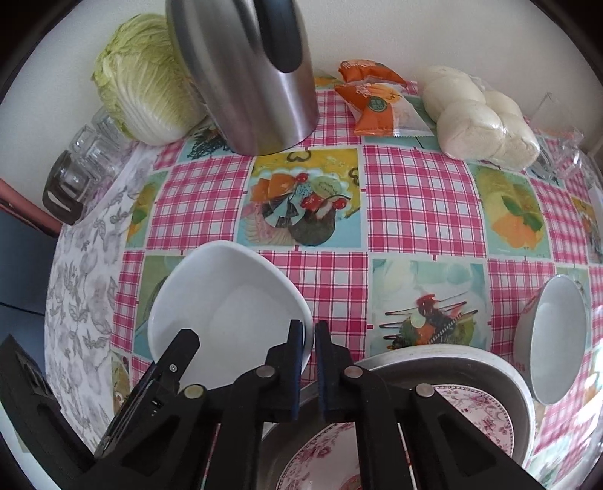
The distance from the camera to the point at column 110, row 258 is 23.9 cm.
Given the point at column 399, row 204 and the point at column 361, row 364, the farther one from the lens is the point at column 399, row 204.
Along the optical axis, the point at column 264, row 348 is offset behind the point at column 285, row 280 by 4.3 cm.
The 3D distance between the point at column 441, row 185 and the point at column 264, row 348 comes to 22.8 cm.
